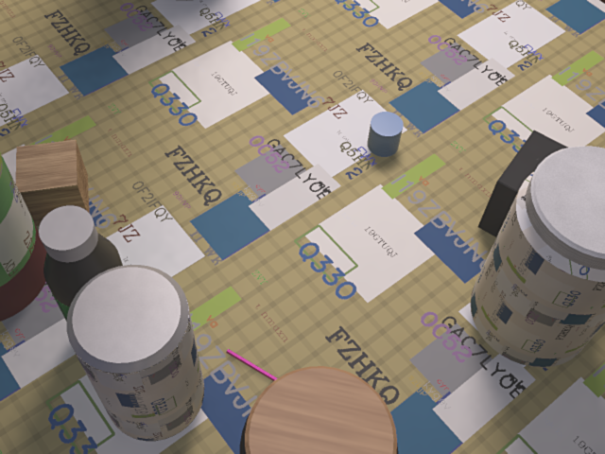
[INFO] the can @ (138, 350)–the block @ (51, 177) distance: 21.2 cm
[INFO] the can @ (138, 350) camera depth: 38.6 cm
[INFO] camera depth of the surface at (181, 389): 43.5 cm
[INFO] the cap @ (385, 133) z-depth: 60.1 cm
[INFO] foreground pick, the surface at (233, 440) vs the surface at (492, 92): the surface at (233, 440)
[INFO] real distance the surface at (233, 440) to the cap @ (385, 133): 27.1 cm
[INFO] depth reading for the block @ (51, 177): 54.3 cm
